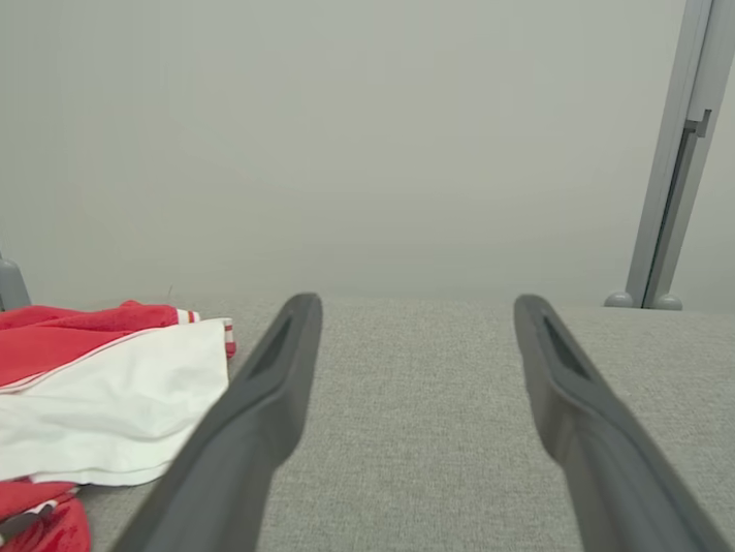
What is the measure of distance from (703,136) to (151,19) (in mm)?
709

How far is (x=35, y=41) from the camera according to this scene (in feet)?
2.29

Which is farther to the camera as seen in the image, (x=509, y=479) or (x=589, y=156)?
(x=589, y=156)

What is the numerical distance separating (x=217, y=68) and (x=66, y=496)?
1.837 ft

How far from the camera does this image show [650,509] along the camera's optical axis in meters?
0.06

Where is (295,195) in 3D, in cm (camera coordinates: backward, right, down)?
(-72.5, -9.6, -11.1)

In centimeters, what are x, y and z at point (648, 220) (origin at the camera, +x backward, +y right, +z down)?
(-64.9, 38.5, -7.5)

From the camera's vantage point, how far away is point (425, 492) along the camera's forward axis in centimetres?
24.5

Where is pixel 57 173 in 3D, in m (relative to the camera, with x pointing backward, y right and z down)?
(-0.779, -0.440, -0.147)

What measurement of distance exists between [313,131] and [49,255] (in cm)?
47.9

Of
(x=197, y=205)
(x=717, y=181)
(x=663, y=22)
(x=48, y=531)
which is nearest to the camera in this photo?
(x=48, y=531)

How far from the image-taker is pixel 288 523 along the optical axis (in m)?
0.24

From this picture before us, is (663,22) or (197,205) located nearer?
(663,22)

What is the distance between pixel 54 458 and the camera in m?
0.26

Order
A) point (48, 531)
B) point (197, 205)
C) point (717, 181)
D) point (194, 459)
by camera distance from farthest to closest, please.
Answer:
point (197, 205) > point (717, 181) > point (48, 531) > point (194, 459)

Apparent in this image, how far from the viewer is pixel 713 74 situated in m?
0.56

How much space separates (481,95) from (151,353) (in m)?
0.49

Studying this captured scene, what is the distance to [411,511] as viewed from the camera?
23.7cm

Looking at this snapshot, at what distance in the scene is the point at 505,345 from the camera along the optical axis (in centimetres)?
36.3

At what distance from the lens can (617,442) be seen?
0.07 m

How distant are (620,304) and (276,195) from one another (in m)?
0.52

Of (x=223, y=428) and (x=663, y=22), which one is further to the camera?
(x=663, y=22)

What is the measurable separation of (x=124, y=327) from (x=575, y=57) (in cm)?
55.4
